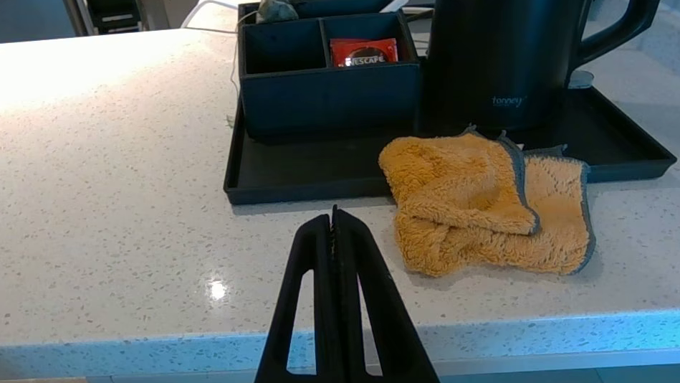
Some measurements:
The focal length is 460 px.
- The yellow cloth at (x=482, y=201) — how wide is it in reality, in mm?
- 135 mm
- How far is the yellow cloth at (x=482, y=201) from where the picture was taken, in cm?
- 31.5 cm
